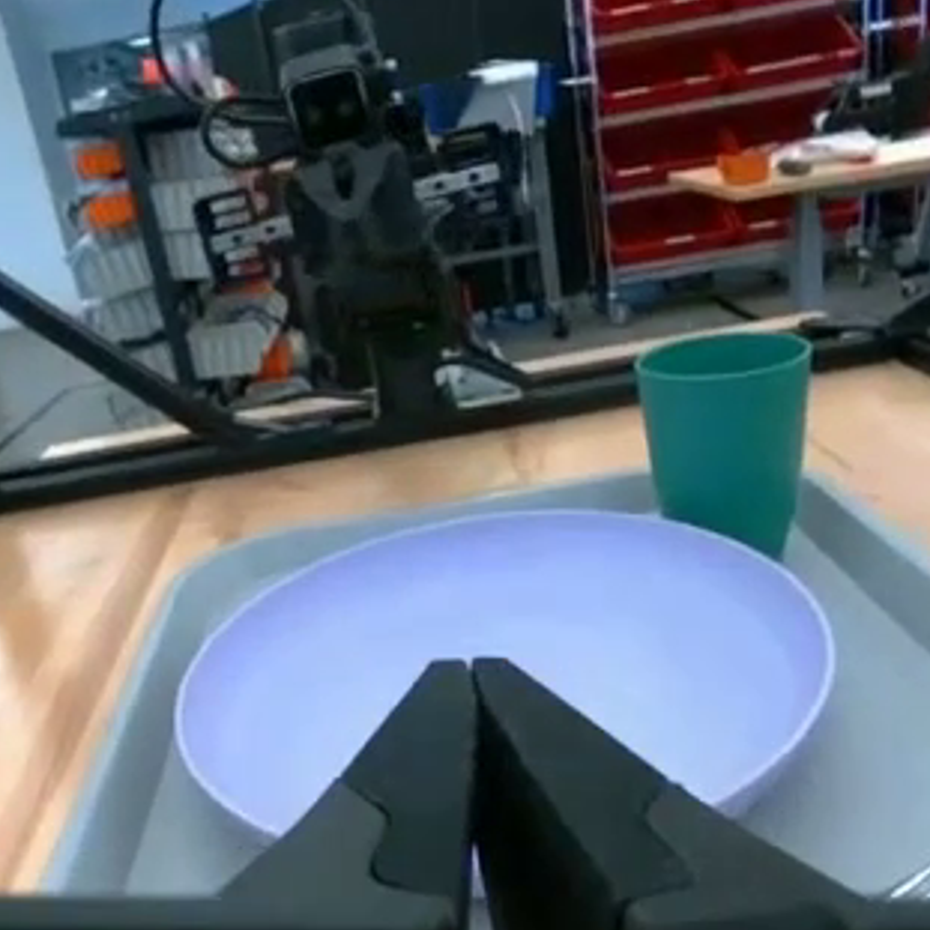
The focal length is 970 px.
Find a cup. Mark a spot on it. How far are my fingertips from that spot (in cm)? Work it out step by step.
Where the fingertips would meet: at (463, 695), depth ≈ 10.9 cm
Cup: at (719, 381), depth ≈ 44.2 cm
Forward = object depth - fingertip depth = 44.2 - 10.9 = 33.3 cm
Right of the fingertips ≈ 15.0 cm
Down from the fingertips ≈ -8.7 cm
Distance = √(forward² + right² + down²) = √(33.3² + 15.0² + (-8.7)²) = 37.5 cm
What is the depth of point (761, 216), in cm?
437.9
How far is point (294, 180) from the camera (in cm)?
56.2
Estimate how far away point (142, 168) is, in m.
2.548
